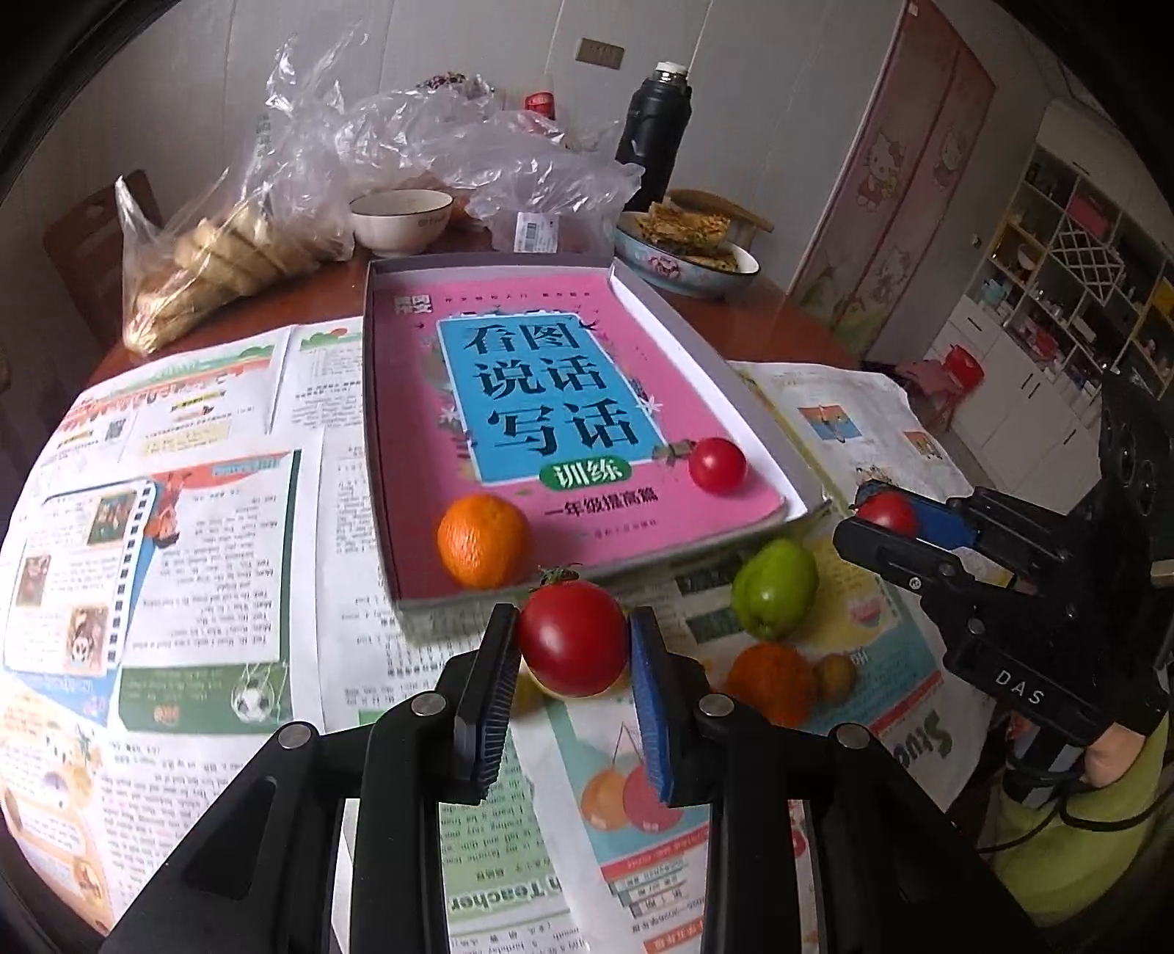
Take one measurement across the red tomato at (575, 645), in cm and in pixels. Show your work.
Actual span ≈ 3.3 cm
Endpoints: (565, 576), (583, 697)
Apparent span = sqrt((583 - 565)^2 + (697 - 576)^2) = 122 px
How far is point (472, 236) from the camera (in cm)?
45.7
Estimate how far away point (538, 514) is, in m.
0.220
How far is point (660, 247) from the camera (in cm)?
42.5
